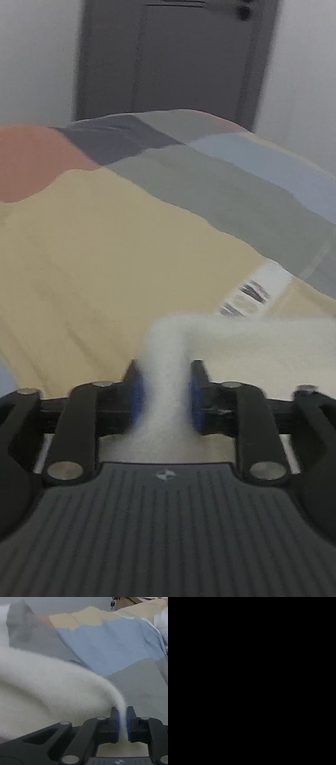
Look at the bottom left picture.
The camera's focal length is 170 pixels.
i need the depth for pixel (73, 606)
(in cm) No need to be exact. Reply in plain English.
Maybe 90 cm.
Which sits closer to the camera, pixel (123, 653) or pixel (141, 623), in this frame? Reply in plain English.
Pixel (123, 653) is nearer.
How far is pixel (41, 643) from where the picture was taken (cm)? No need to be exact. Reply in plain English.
That's 25 cm.
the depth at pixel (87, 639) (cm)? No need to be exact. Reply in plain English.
It's roughly 29 cm from the lens.
